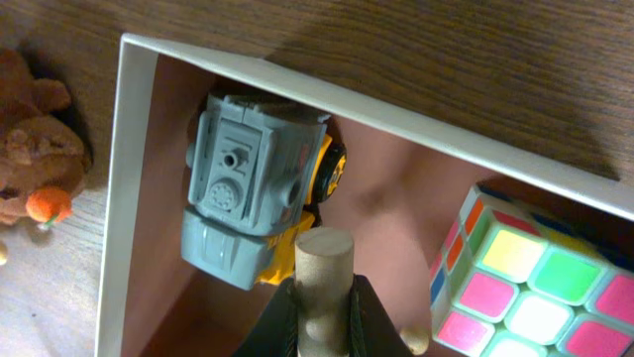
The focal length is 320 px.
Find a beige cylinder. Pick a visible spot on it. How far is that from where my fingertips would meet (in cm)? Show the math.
Where the fingertips would meet: pixel (313, 295), depth ≈ 9.5 cm
Beige cylinder: pixel (324, 246), depth ≈ 8.3 cm
Ahead = object depth - fingertip depth = 8.3 - 9.5 = -1.2 cm
Right of the fingertips ≈ 0.3 cm
Down from the fingertips ≈ -1.7 cm
Distance = sqrt(ahead^2 + right^2 + down^2) = sqrt((-1.2)^2 + 0.3^2 + (-1.7)^2) = 2.1 cm
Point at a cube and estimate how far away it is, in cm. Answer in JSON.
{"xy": [538, 318], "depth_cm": 11.4}
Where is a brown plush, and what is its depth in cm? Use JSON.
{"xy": [43, 149], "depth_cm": 20.2}
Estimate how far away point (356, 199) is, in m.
0.185
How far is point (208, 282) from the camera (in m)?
0.228
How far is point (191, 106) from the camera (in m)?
0.139
